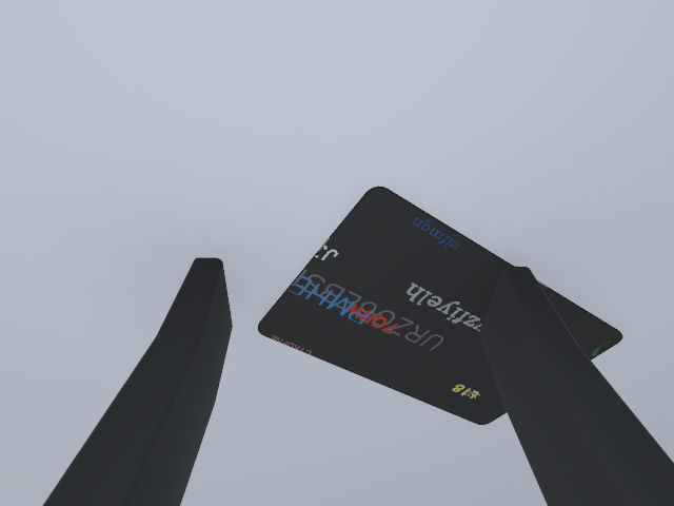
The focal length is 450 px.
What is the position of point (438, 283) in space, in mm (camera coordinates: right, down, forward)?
(25, 7, 108)

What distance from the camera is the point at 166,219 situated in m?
0.097

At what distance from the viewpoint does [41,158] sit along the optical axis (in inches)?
3.47

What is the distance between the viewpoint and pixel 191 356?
0.260ft

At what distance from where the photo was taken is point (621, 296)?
0.113 meters

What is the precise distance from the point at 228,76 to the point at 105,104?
0.024 m

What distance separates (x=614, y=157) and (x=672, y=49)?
0.067 ft

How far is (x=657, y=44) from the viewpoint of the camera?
0.076m

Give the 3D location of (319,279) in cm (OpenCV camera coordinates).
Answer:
(-0.4, 0.6, 10.8)

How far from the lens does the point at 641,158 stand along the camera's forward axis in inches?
3.51

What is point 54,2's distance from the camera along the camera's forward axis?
0.071 m

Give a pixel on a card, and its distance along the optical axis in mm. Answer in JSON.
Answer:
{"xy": [409, 307], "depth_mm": 114}

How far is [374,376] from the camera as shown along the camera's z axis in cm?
13.2

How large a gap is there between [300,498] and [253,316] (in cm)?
10.8
